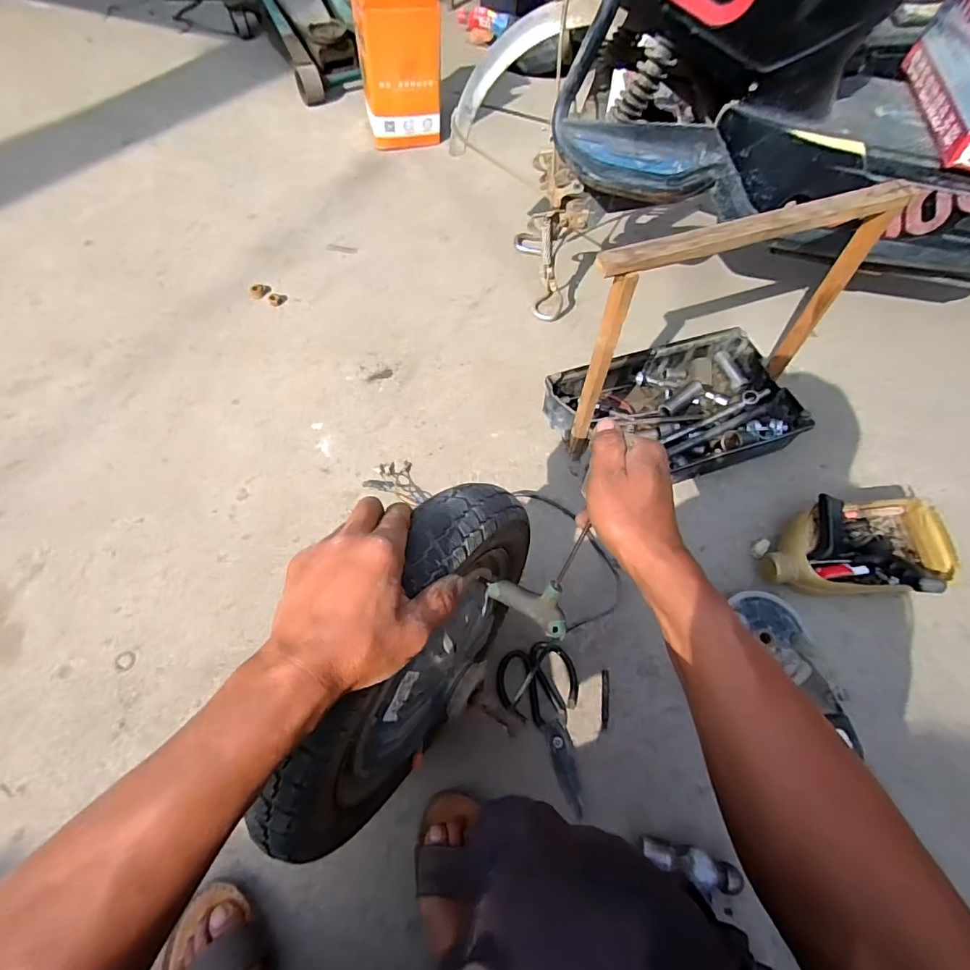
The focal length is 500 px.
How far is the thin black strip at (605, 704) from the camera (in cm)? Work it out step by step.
Edges: (606, 669), (604, 732)
Actual span ≈ 8.1 cm
Span in the image = sqrt((606 - 604)^2 + (732 - 669)^2) = 63 px
Distance = focal length * actual span / span in the image = 500 * 8.1 / 63 = 64.3 cm
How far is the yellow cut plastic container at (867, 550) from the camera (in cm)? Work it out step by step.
Edges: (752, 548), (954, 546)
Actual span ≈ 28.6 cm
Span in the image = sqrt((954 - 752)^2 + (548 - 546)^2) = 202 px
Distance = focal length * actual span / span in the image = 500 * 28.6 / 202 = 70.8 cm
